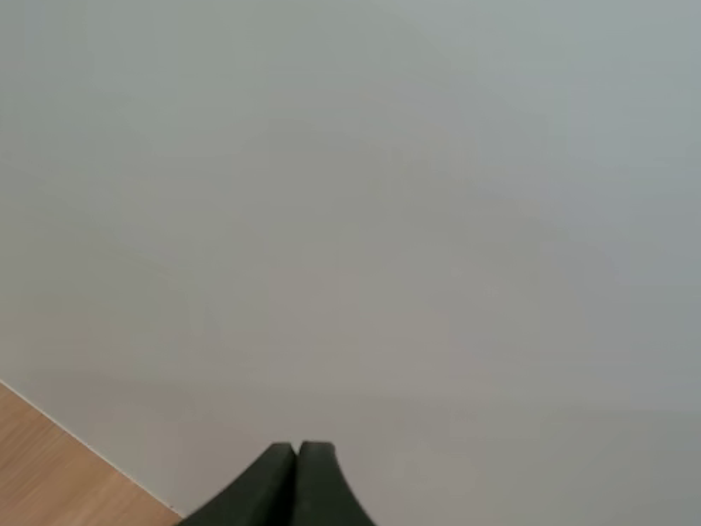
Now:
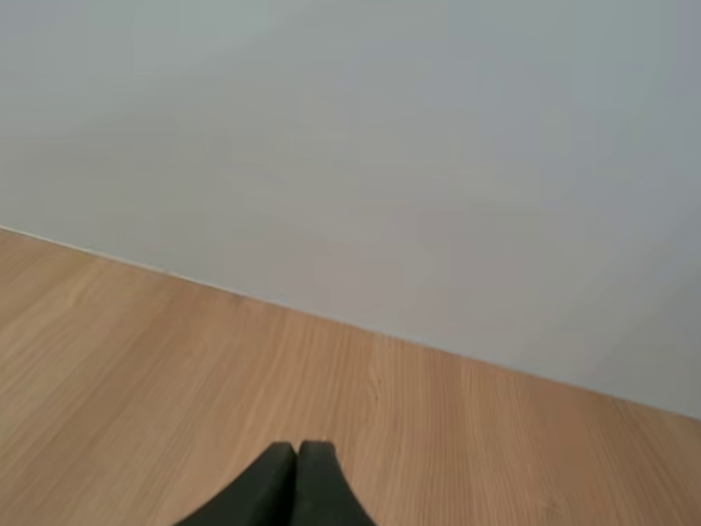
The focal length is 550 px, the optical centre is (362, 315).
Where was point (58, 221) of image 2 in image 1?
[85, 430]
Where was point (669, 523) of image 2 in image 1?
out of view
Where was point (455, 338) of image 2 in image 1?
out of view
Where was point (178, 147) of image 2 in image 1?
[201, 433]
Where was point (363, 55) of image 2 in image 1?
[397, 451]
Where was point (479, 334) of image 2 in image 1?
out of view
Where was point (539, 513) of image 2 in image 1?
out of view
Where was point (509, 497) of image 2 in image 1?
out of view
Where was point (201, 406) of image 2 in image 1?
out of view
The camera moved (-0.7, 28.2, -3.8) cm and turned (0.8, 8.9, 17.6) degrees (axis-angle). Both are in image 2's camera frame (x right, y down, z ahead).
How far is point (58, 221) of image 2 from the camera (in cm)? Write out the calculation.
In image 1: (85, 430)
Lens distortion: small
Corrected for the turn = (85, 430) rotated by (-0.8, -8.9, -17.6) degrees = (24, 549)
Parallax in y = 549 - 221 = 328 px
Pixels from centre = 549 - 315 = 234 px
Depth = (focal length × move down - pixels from centre × move ahead) / parallax = (550 × 28.2 - 234 × (-3.8)) / 328 = (15510 - (-889.2)) / 328 = 16399.2 / 328 = 50.0 cm
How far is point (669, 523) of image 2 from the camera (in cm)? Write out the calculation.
In image 1: out of view, so can't triangulate
Depth ≈ 40.1 cm
